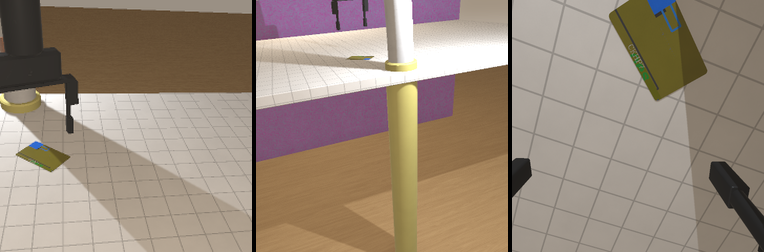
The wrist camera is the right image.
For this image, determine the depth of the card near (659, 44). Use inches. About 7.4 in.
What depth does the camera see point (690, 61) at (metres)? Roughly 0.193 m from the viewpoint.
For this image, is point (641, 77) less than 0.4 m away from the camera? yes
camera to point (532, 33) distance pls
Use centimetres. Close to 18.2 cm.
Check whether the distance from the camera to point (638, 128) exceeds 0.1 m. yes
